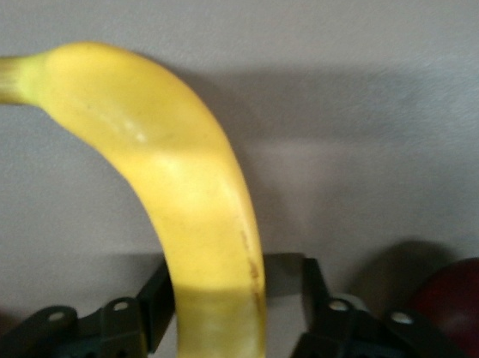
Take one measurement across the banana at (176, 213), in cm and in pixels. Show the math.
True span ~ 12.6 cm
Opposite edges: (53, 49), (265, 331)
Apparent span = sqrt((265 - 53)**2 + (331 - 49)**2) = 353 px
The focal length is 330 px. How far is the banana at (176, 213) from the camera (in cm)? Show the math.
Distance from the camera = focal length * true span / apparent span = 330 * 12.6 / 353 = 11.8 cm
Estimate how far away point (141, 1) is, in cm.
13.4
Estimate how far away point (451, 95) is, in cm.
15.0
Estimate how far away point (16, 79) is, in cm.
11.7
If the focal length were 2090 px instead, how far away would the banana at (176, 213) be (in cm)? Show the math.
Distance from the camera = focal length * true span / apparent span = 2090 * 12.6 / 353 = 74.6 cm
